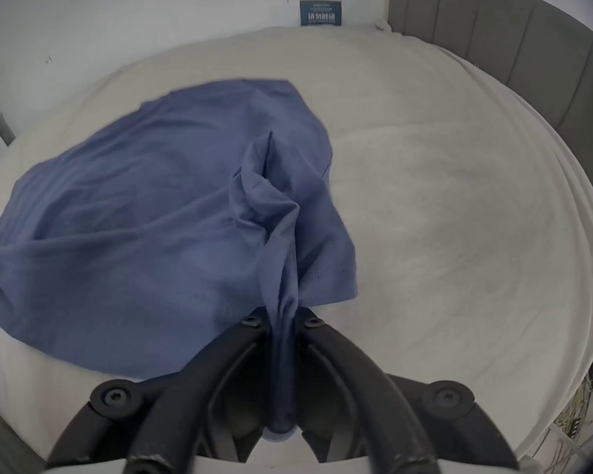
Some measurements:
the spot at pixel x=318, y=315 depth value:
13.9 cm
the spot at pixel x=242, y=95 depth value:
23.8 cm
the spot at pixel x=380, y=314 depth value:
14.1 cm
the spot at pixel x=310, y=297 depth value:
13.3 cm
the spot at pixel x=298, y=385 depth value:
8.2 cm
